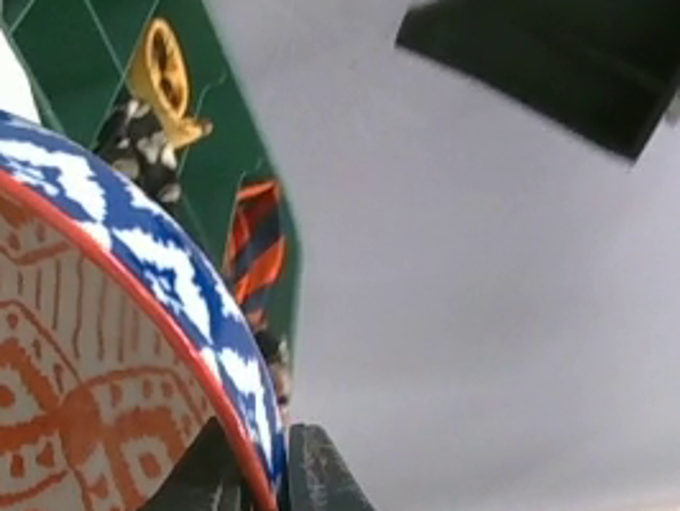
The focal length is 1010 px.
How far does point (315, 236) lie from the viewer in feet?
2.154

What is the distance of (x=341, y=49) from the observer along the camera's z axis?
22.96 inches

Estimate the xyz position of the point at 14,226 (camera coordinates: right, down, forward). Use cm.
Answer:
(-5.1, -0.5, 15.6)

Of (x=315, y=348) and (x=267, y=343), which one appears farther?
(x=315, y=348)

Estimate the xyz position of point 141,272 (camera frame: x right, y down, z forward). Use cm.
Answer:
(-2.2, 0.2, 11.0)

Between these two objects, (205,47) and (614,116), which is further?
(205,47)

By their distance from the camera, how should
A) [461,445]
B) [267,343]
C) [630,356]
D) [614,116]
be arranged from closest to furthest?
[614,116]
[267,343]
[630,356]
[461,445]

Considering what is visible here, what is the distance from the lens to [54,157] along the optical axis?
11.6 centimetres

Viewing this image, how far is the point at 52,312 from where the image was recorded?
161 millimetres

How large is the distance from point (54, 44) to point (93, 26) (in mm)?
21

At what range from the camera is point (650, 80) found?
29.6 centimetres

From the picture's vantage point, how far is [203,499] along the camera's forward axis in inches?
4.27

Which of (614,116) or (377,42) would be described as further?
(377,42)

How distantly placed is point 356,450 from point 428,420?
62 millimetres

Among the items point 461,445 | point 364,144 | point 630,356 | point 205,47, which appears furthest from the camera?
point 461,445

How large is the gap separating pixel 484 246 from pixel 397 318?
81 millimetres

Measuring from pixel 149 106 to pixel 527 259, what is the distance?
29.7 cm

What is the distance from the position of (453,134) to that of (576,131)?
307mm

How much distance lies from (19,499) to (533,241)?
516 millimetres

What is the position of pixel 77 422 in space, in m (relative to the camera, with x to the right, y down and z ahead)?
(-0.044, 0.028, 0.164)

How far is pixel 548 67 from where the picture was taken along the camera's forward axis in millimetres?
305

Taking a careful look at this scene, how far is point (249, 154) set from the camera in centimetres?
59.9

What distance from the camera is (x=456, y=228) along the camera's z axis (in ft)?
2.125
